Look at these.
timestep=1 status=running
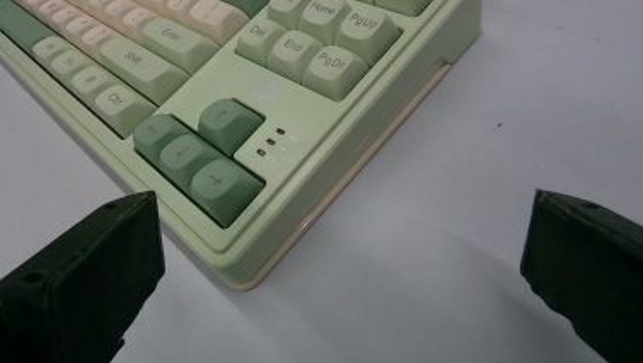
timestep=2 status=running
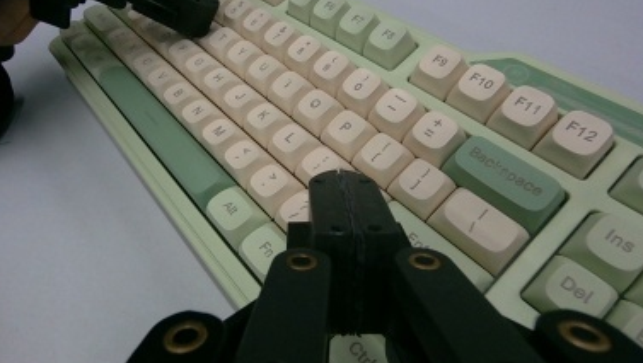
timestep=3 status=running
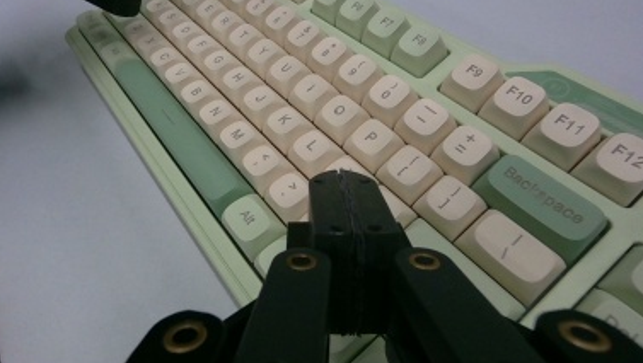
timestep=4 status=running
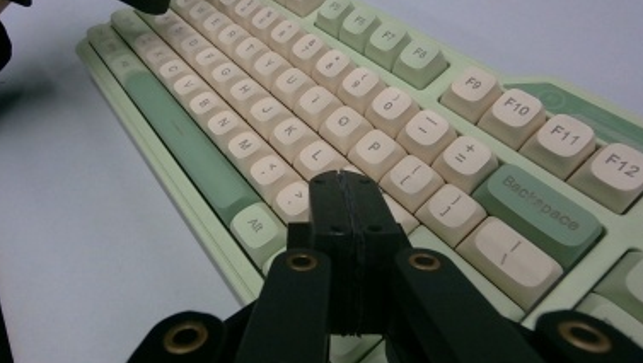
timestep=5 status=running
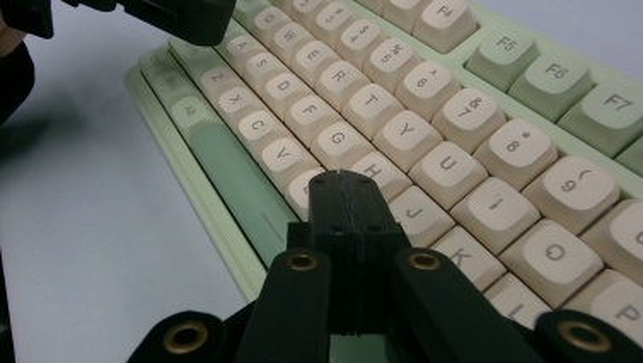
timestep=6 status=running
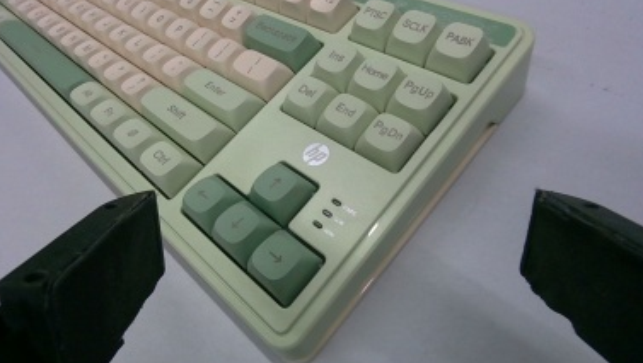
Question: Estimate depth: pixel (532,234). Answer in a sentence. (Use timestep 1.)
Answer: The z-distance from the camera to pixel (532,234) is 8.3 cm.

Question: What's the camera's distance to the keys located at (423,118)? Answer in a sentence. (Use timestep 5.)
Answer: The distance between the camera and the keys located at (423,118) comes out to 13.3 cm.

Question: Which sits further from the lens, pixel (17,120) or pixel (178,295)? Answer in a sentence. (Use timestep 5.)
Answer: Comparing pixel (178,295) with pixel (17,120), the object at greater depth is pixel (17,120).

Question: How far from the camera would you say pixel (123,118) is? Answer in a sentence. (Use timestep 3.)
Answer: Pixel (123,118) appears at a camera distance of 18.4 cm.

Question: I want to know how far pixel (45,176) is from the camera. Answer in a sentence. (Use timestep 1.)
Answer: The z-distance from the camera to pixel (45,176) is 16.9 cm.

